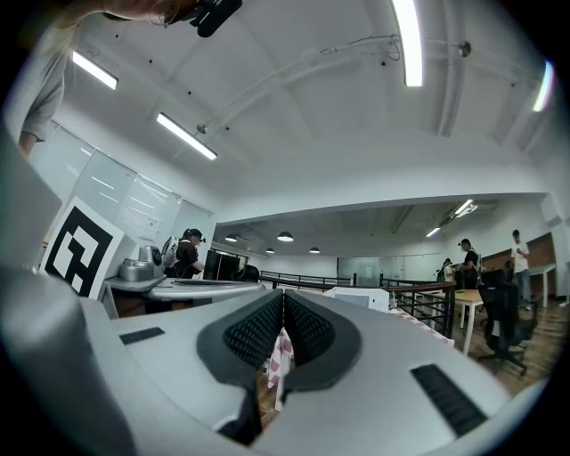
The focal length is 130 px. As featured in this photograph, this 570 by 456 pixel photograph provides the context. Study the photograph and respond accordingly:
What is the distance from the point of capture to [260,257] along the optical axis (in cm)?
703.4

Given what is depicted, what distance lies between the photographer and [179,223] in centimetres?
260.9

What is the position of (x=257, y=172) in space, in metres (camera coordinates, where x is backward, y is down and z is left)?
(-3.354, -1.381, 0.733)

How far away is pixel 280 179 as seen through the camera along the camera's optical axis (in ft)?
9.382

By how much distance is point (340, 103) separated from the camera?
179.7cm

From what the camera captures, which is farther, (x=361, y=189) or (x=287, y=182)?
(x=287, y=182)

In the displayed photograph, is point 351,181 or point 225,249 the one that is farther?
point 225,249

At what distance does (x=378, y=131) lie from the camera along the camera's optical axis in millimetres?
1997

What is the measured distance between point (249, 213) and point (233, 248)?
402.2cm

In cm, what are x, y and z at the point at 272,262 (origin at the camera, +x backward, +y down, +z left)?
(-712.5, 202.1, 74.7)

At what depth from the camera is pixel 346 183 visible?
2.061m

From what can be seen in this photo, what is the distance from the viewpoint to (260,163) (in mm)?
3374

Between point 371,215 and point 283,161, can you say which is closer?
point 283,161

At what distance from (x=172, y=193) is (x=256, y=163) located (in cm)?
222.0

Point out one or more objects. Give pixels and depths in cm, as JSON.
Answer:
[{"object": "microwave", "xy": [356, 297], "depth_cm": 93.4}]

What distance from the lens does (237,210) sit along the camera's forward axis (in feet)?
10.682

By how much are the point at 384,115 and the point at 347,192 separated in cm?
174.4

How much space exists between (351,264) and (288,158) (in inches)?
209.44
